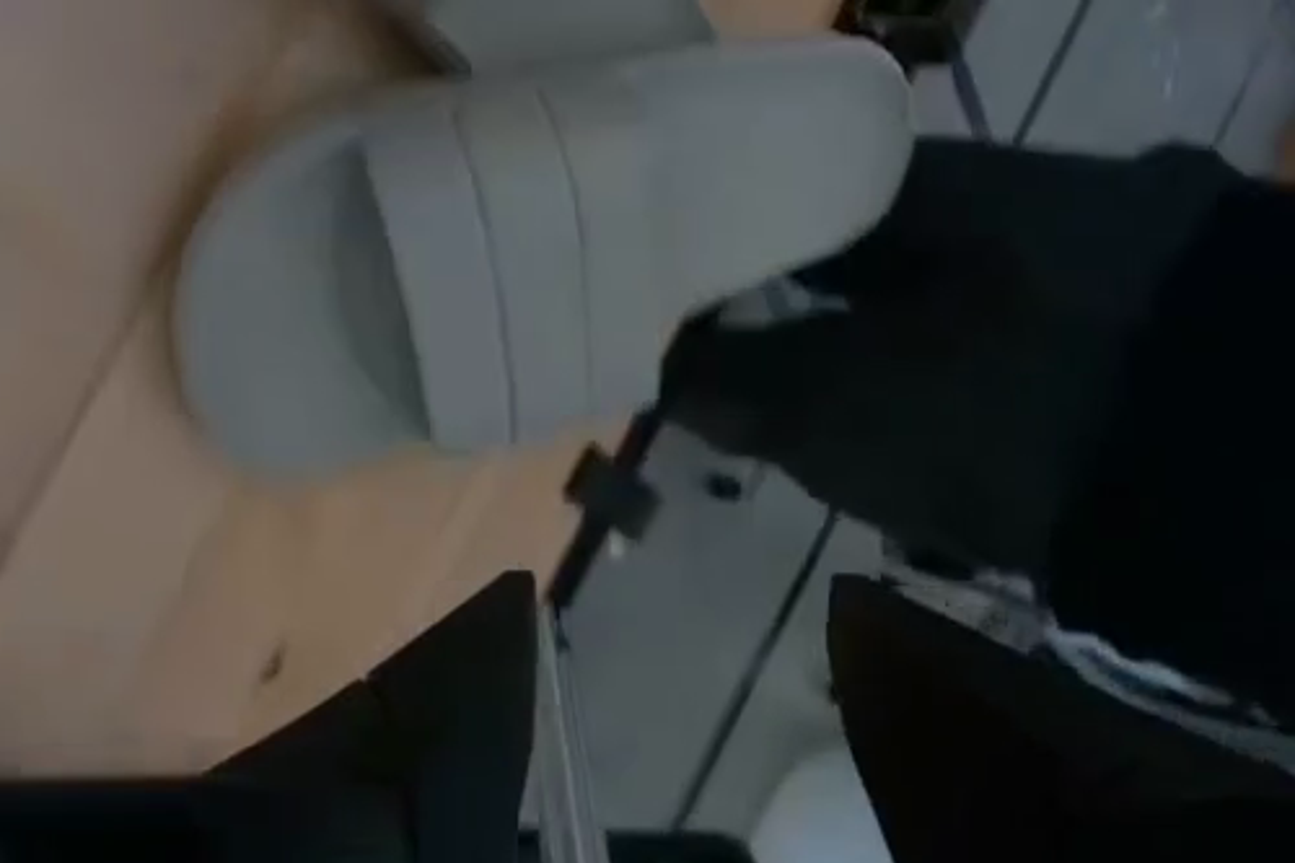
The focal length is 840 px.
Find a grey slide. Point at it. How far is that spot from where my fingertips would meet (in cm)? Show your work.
Where the fingertips would meet: at (684, 621), depth: about 11.0 cm
Grey slide: at (459, 257), depth: about 21.2 cm
Ahead = object depth - fingertip depth = 21.2 - 11.0 = 10.2 cm
Right of the fingertips: about -4.7 cm
Down from the fingertips: about -7.4 cm
Total distance = sqrt(ahead^2 + right^2 + down^2) = sqrt(10.2^2 + (-4.7)^2 + (-7.4)^2) = 13.4 cm
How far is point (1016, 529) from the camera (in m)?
0.619
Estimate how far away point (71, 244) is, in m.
0.209
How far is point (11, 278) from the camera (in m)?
0.202
